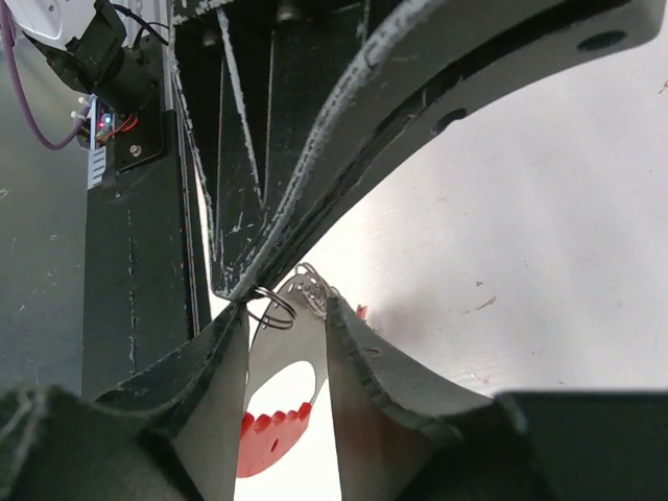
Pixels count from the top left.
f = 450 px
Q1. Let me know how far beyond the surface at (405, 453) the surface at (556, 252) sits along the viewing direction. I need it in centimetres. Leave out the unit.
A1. 30.0

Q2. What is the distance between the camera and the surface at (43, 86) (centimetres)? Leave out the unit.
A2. 62.1

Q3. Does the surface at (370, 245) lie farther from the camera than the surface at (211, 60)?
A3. yes

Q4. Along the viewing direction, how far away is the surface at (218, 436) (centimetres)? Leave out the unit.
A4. 7.9

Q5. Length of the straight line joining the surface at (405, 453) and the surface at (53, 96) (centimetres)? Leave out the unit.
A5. 72.9

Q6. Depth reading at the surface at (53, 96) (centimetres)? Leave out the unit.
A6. 60.4

